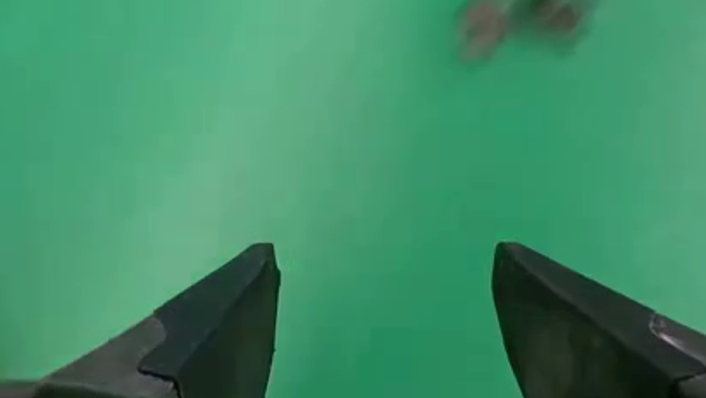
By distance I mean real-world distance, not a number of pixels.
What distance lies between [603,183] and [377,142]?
88 mm

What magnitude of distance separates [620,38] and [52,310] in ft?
0.786

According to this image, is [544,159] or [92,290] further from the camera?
[544,159]

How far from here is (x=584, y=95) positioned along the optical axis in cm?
22.4

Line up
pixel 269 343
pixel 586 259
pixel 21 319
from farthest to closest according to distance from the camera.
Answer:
pixel 586 259, pixel 21 319, pixel 269 343

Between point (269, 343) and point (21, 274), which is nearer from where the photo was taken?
point (269, 343)

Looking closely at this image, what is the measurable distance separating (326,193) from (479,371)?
0.077m

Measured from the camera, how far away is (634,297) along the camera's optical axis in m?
0.202

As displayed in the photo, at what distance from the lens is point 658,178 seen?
0.717 ft

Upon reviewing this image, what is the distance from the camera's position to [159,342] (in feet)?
0.221

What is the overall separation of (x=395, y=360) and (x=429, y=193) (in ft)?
0.192

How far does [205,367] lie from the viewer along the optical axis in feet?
0.218

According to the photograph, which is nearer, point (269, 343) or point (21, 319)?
point (269, 343)

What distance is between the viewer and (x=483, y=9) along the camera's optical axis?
229 millimetres

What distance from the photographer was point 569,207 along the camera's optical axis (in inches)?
8.19

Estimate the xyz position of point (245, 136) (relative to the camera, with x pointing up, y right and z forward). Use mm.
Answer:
(22, -38, 195)

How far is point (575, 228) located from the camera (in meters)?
0.206

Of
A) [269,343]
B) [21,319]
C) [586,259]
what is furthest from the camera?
[586,259]

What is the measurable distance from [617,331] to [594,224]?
0.148m

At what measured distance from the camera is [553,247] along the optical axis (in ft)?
0.664

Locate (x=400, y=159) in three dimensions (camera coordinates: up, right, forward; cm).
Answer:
(1.5, 1.7, 20.3)

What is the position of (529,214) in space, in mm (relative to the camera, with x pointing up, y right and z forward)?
(-5, 64, 205)

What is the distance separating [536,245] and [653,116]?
8.0 cm
